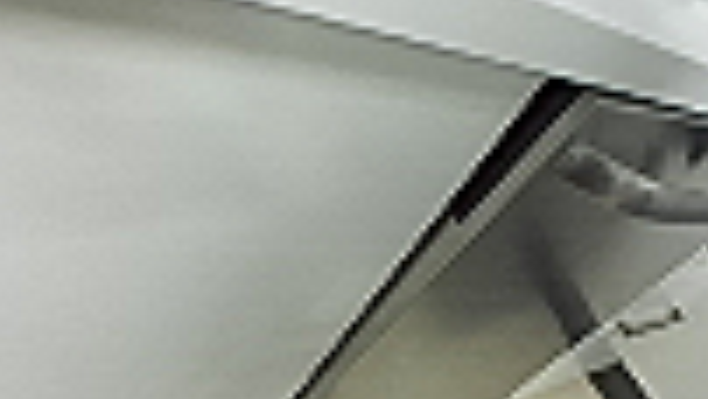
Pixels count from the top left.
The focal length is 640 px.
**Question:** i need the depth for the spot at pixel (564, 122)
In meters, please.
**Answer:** The spot at pixel (564, 122) sits about 0.410 meters away.

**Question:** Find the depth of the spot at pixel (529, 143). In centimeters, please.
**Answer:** The camera is 42.2 centimeters from the spot at pixel (529, 143).

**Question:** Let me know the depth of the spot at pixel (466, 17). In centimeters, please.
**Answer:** 28.3 centimeters.

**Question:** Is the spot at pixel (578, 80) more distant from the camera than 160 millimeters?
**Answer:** Yes

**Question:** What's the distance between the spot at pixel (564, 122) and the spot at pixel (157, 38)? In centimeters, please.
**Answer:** Approximately 25.9 centimeters.

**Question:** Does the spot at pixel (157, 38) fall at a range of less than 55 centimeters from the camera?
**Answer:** Yes

